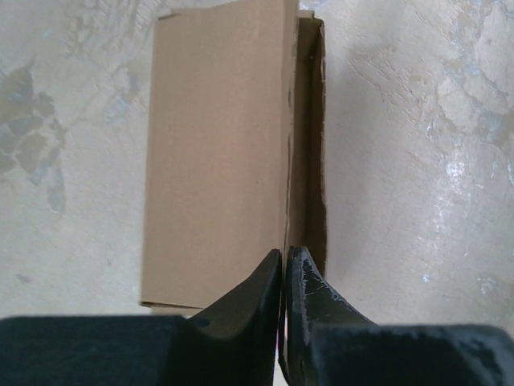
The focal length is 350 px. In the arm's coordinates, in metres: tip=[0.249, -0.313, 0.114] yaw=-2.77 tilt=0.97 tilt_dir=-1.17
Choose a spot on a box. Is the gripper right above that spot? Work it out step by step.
Box: pixel (235, 205)
Going straight down, the gripper lands at: (301, 247)
Gap right in the image: about -0.031 m
Gap up in the image: about 0.024 m
Image right, in the arm's axes = (cos(yaw), sin(yaw)) = (cos(-2.77), sin(-2.77)) = (-0.932, -0.363)
Image up, in the arm's axes = (-sin(yaw), cos(yaw)) = (0.363, -0.932)
Move = gap right * image right + gap up * image up = -0.031 * (-0.932, -0.363) + 0.024 * (0.363, -0.932) = (0.038, -0.011) m
Target = tip + move = (0.249, -0.313) + (0.038, -0.011) = (0.287, -0.324) m
Distance to move = sqrt(0.038^2 + (-0.011)^2) = 0.040 m
Lined up (within 0.02 m)? 0.040 >= 0.02, so no
